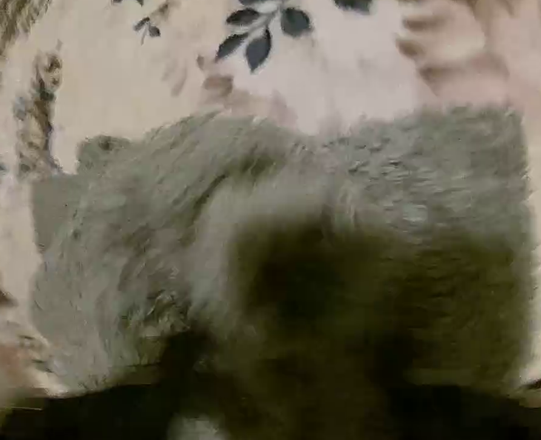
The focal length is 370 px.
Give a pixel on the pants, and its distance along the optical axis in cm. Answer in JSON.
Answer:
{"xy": [286, 220], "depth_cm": 16.2}

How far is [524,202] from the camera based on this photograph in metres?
0.113

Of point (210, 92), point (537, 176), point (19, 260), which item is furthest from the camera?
point (19, 260)

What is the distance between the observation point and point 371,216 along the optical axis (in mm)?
142

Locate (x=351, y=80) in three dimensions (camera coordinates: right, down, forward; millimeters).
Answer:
(35, -61, 151)

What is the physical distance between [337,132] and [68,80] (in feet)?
0.894

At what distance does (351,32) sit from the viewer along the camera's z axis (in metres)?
0.150

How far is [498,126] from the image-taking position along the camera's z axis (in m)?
0.118

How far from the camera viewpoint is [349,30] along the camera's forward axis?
0.493 ft

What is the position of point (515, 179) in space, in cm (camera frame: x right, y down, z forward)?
(8.9, -1.4, 11.4)

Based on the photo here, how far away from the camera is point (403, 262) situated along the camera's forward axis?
0.450 feet

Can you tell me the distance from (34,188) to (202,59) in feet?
0.791

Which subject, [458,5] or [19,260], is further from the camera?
[19,260]

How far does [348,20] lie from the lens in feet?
0.494

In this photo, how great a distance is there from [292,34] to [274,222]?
0.302 ft

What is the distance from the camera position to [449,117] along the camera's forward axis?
0.422 ft

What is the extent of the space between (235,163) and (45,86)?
286 millimetres

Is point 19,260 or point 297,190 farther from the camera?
point 19,260
